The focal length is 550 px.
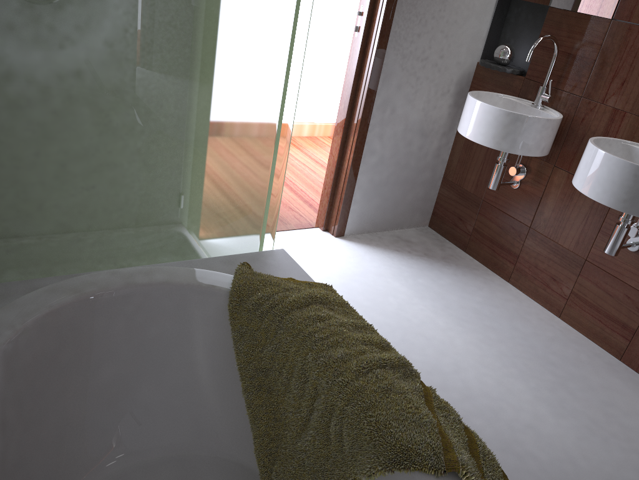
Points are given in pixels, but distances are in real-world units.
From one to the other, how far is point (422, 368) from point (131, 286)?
116 centimetres

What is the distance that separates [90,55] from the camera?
3.99 feet

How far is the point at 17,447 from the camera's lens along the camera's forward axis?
1.17m

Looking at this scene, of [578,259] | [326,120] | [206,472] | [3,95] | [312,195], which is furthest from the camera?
[326,120]

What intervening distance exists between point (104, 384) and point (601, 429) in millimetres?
1664

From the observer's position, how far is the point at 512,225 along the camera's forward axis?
276 centimetres

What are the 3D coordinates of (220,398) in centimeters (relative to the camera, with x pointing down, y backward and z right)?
(42, -148, -27)

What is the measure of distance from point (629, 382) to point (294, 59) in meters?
1.86

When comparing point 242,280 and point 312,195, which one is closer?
point 242,280

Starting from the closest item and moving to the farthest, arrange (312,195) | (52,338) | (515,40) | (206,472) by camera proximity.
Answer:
(52,338)
(206,472)
(515,40)
(312,195)

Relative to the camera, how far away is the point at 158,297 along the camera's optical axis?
1.41 m

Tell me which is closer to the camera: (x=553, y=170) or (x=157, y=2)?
(x=157, y=2)

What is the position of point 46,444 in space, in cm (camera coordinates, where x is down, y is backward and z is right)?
(46, -126, -62)

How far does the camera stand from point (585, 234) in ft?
8.00

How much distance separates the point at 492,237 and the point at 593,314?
637 mm

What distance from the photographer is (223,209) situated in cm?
158

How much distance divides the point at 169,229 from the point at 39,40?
561mm

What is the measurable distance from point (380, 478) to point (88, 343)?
75 cm

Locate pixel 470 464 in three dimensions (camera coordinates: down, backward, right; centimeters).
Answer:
(42, -104, 28)

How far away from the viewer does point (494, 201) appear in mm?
2837

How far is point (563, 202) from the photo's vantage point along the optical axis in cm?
251

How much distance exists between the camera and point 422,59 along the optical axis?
2653 millimetres
